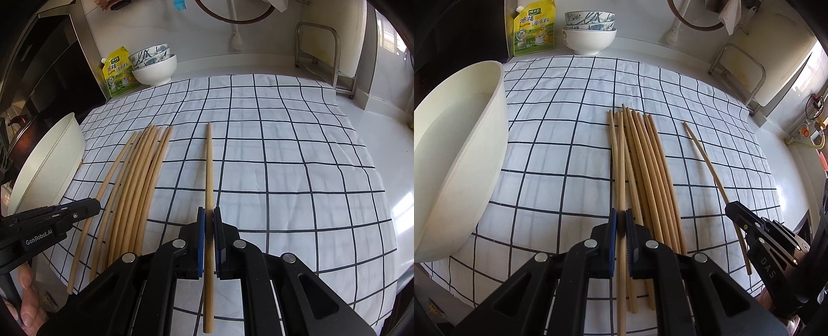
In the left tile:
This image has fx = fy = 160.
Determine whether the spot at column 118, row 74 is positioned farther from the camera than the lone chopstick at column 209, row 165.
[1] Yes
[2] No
1

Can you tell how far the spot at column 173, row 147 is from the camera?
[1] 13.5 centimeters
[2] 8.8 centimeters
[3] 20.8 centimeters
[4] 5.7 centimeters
3

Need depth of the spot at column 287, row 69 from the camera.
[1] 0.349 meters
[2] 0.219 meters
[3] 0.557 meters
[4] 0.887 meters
1

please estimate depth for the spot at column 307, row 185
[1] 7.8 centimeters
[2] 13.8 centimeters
2

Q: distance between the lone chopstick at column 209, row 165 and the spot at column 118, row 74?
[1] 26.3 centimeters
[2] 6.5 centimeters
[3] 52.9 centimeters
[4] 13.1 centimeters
3

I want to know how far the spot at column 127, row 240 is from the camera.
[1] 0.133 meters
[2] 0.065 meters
1

